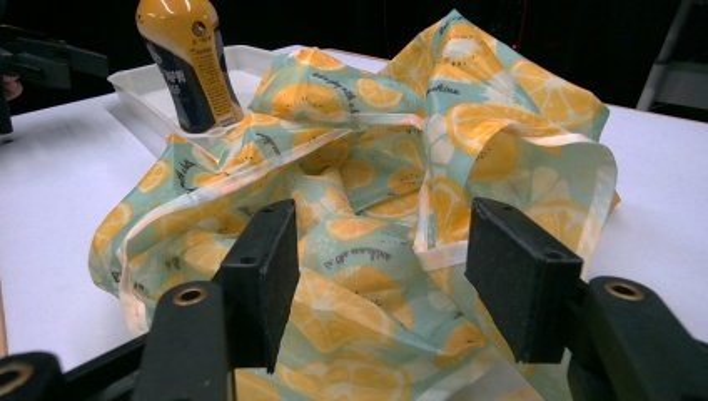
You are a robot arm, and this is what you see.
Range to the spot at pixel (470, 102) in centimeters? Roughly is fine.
15
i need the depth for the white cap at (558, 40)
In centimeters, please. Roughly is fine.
Not in this picture
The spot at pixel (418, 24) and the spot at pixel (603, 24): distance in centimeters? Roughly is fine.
77
